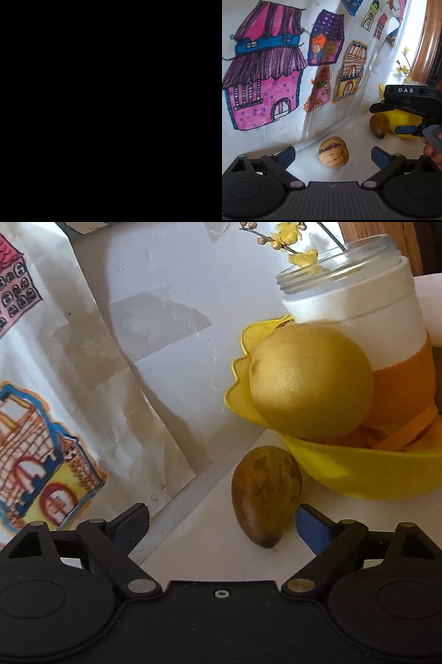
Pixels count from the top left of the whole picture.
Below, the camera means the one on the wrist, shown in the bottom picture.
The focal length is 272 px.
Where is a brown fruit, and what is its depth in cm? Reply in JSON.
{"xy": [267, 494], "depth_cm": 17.4}
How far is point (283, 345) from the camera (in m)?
0.101
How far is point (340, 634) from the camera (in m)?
0.039
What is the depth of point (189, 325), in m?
0.191
